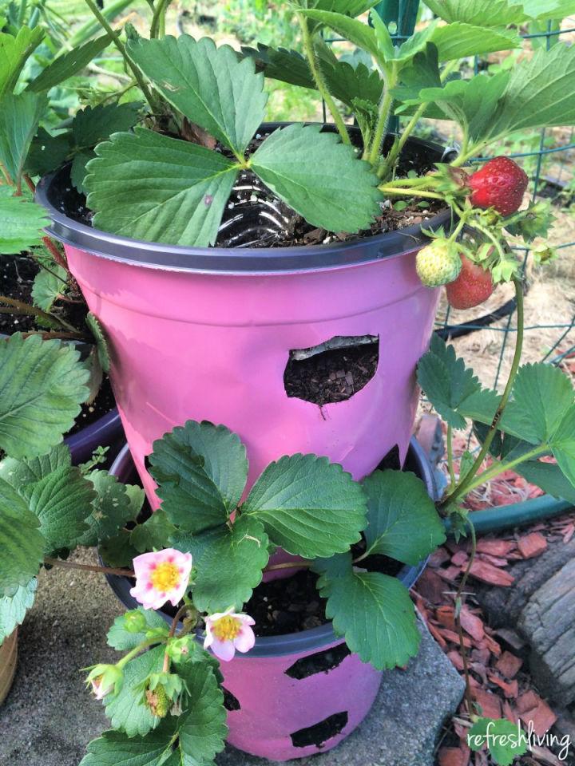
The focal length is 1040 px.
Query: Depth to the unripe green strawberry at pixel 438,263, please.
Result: 0.584 m
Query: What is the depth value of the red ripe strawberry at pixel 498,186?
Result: 0.594 m
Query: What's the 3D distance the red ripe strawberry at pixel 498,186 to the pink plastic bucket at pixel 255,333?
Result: 0.164 m
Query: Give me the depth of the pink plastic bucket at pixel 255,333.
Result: 0.610 m
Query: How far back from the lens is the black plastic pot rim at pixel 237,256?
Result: 0.568 m
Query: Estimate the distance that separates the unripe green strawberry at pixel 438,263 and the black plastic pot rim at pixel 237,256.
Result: 0.113 m
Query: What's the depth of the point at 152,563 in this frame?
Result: 0.609 m
